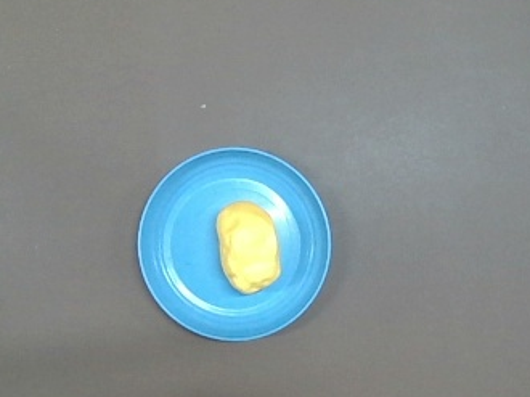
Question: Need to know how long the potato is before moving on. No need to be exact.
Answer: Approximately 0.09 m

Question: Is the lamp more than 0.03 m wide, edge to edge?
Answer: The camera can't see the lamp from here.

